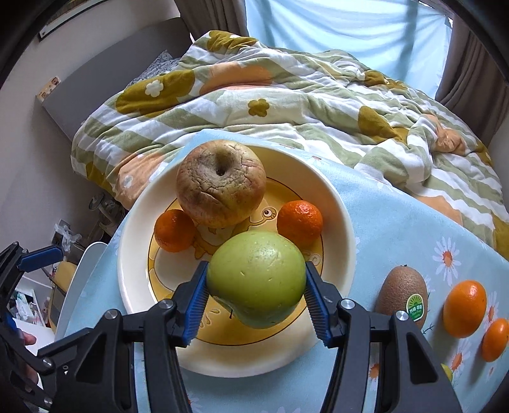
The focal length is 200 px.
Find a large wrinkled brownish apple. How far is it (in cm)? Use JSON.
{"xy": [220, 182], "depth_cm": 12.9}
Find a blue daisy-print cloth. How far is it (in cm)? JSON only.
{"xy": [397, 216], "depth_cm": 16.4}
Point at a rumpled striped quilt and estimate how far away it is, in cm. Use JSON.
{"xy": [286, 105], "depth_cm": 49.8}
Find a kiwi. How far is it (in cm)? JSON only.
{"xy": [403, 293], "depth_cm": 10.4}
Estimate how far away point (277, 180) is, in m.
0.186
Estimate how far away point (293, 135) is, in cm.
46.7
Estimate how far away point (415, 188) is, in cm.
35.1
